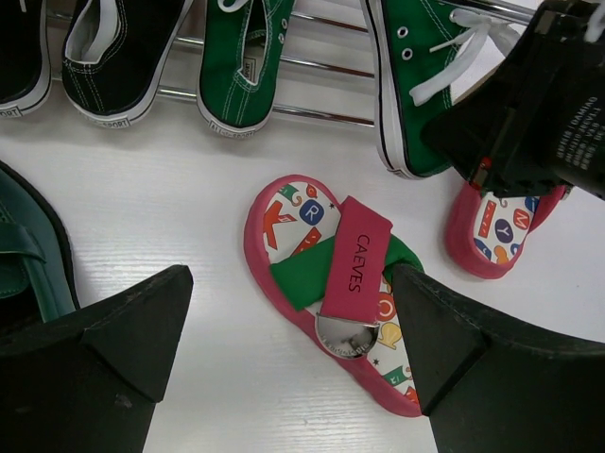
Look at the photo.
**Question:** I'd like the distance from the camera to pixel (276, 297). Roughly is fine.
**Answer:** 13 inches

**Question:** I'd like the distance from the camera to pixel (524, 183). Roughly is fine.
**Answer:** 8 inches

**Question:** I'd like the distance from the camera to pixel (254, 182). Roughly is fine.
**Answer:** 14 inches

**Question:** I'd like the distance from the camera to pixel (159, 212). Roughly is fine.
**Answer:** 13 inches

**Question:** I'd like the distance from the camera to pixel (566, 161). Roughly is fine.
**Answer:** 7 inches

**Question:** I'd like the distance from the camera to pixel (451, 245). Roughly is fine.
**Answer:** 15 inches

